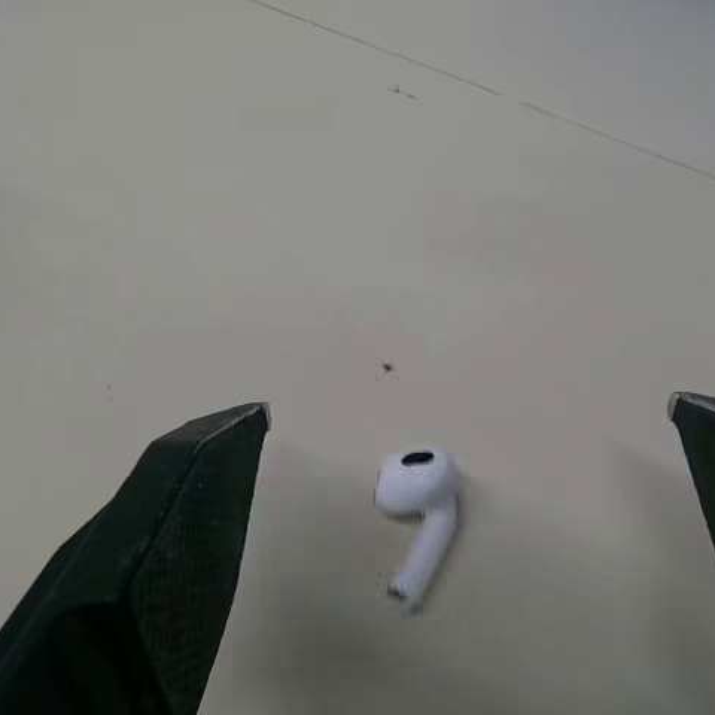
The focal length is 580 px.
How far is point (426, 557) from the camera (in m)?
0.124
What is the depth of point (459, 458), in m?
0.143
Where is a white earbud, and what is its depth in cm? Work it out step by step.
Location: (417, 483)
Edge pixels: (417, 450), (417, 605)
Apparent size = 605 − 450 = 155 px
Physical size ≈ 3.3 cm
Distance = focal length × physical size ÷ apparent size = 580 × 3.3 ÷ 155 = 12.3 cm
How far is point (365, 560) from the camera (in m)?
0.124
